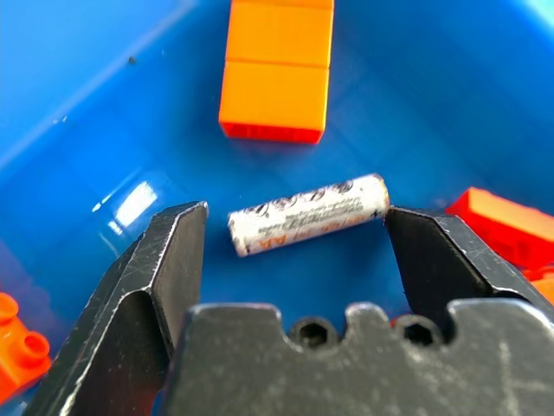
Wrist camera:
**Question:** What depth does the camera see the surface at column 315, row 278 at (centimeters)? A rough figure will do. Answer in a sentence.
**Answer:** From the viewpoint of this photo, the surface at column 315, row 278 is 11 centimeters away.

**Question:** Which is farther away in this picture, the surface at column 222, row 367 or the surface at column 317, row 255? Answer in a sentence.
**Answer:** Given the surface at column 222, row 367 and the surface at column 317, row 255, the farther one from the lens is the surface at column 317, row 255.

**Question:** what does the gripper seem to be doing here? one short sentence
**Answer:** It seems to be picking up a small white battery from a blue container.

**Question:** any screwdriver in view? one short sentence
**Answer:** No, there's no screwdriver in view.

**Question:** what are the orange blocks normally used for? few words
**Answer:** building toy structures

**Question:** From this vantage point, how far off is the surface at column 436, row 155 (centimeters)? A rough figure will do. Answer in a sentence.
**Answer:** The depth of the surface at column 436, row 155 is 11 centimeters.

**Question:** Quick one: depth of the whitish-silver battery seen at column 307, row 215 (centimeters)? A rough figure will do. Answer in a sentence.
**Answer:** Measured from the camera, the whitish-silver battery seen at column 307, row 215 is 10 centimeters away.

